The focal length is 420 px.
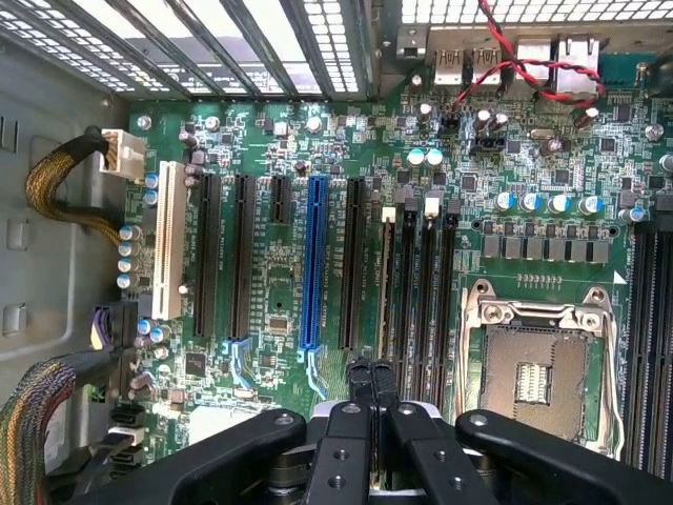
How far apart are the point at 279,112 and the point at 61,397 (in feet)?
0.558

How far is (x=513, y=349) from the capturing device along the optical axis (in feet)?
0.688

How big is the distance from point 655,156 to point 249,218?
209mm

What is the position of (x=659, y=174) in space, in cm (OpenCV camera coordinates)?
(16.0, -4.1, 20.2)

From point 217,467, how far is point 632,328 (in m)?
0.208

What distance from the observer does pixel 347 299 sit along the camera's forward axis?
0.216 meters

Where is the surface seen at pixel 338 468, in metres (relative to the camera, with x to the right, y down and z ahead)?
(0.000, 0.041, 0.080)

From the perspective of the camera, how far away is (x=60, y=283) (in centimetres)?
20.8

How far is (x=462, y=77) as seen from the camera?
20.3 cm

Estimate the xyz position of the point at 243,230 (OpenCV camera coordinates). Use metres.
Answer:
(-0.050, -0.014, 0.226)

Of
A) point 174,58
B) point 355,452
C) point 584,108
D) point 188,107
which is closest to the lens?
point 355,452

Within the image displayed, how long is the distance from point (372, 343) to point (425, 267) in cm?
4.9

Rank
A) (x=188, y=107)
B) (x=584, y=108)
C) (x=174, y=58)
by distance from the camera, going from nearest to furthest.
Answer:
(x=174, y=58)
(x=584, y=108)
(x=188, y=107)

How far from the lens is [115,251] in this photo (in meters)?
0.240

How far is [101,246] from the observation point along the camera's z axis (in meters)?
0.231

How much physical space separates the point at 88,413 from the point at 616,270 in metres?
0.294

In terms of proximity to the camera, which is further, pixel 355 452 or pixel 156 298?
pixel 156 298

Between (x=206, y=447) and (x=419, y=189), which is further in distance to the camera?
(x=419, y=189)

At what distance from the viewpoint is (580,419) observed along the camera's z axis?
0.672 ft

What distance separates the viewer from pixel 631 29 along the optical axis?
0.572ft

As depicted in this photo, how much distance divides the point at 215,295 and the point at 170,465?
0.156 metres

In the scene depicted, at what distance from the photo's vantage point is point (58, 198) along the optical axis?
0.629ft

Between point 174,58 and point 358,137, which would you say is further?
point 358,137
